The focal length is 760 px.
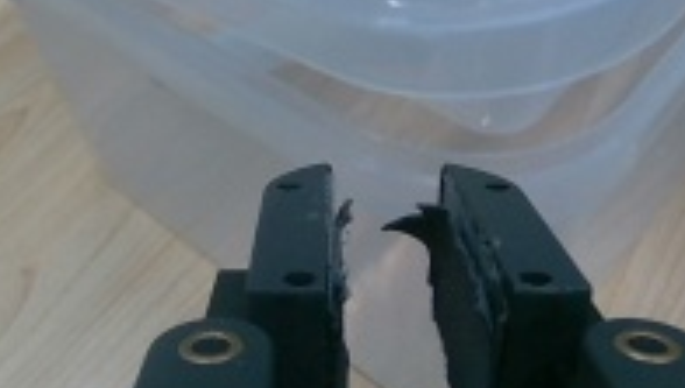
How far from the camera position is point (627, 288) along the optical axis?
222 mm

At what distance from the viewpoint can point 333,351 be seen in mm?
84

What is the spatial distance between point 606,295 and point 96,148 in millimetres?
166

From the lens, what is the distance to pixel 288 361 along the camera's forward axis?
0.082 metres

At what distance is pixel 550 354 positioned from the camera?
3.21 inches

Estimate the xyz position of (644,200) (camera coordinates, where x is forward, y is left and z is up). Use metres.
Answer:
(0.240, -0.095, -0.002)

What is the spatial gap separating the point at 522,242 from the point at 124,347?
0.530ft

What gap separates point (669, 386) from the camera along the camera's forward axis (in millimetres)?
69

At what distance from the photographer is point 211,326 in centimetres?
7.9

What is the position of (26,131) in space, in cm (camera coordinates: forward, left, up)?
(28.3, 11.8, 2.3)

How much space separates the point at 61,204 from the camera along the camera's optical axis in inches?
10.19

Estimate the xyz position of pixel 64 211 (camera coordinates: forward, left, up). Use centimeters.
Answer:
(25.6, 9.4, -0.6)

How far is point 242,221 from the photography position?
0.711ft

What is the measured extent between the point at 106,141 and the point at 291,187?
0.143 metres

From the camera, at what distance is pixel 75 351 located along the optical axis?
22.2 centimetres
